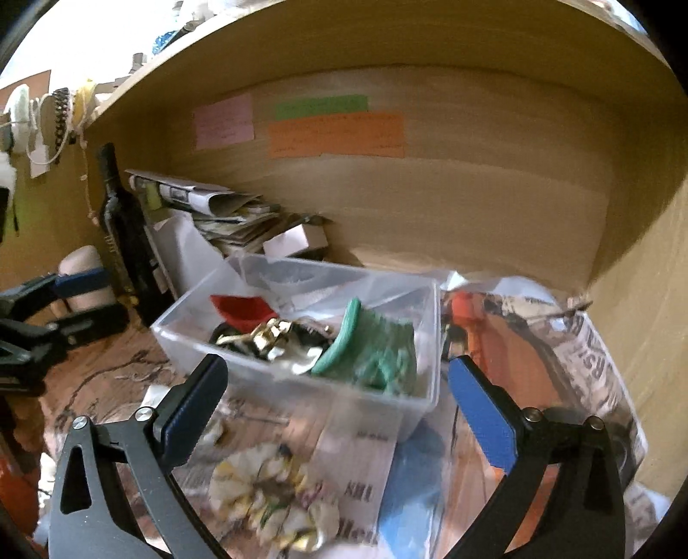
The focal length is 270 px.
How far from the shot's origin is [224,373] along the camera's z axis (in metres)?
0.096

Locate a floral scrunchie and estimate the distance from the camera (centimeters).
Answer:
(267, 495), 12.5 centimeters

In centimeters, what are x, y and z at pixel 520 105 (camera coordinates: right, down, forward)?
(22.8, -22.4, 21.5)

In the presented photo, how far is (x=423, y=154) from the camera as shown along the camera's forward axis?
1.002 ft

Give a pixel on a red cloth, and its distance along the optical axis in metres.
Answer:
[241, 308], 0.284 metres

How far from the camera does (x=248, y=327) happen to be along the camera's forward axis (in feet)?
0.822

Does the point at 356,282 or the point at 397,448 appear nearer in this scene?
the point at 397,448

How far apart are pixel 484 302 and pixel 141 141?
0.682 meters

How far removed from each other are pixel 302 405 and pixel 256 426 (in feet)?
0.176

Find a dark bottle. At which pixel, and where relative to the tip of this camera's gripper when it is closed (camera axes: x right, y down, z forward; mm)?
(125, 228), offset (-296, -116, 148)

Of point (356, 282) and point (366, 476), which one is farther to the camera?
point (356, 282)

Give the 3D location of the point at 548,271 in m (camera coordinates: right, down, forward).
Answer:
(0.313, -0.021, 0.303)

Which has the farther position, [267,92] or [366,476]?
[267,92]

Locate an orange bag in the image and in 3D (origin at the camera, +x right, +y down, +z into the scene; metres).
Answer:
(516, 344), at (0.231, 0.076, 0.280)

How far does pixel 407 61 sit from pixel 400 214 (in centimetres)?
21.7

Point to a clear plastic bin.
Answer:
[301,383]

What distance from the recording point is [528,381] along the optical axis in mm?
227

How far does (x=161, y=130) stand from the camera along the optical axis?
39.2cm

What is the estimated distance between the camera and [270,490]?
12.9 cm

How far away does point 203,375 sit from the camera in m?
0.082

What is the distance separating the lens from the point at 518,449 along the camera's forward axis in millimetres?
49

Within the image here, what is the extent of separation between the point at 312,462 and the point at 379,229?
0.316 meters
